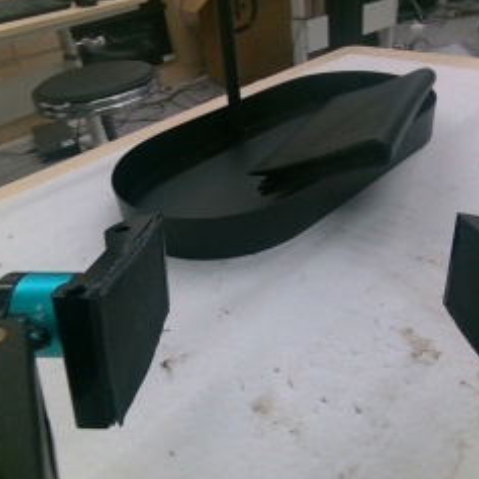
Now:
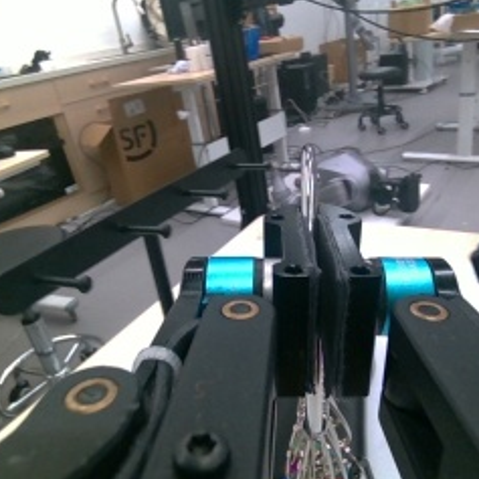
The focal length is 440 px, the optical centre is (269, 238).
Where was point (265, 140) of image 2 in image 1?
[369, 26]
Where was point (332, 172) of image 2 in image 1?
hidden
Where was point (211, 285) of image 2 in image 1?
moved
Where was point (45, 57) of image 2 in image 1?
out of view
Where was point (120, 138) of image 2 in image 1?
[220, 5]
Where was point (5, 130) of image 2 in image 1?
out of view
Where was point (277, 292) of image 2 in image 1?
on the gripper
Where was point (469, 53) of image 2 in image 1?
out of view
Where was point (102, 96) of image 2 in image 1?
out of view
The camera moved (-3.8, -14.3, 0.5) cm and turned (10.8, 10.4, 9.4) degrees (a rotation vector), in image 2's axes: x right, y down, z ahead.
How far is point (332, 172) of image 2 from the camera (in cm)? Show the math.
In image 1: hidden, so can't triangulate
Depth by eye ≈ 200.1 cm
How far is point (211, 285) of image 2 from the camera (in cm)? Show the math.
In image 1: it moved, so can't triangulate
Depth by eye ≈ 8.8 cm
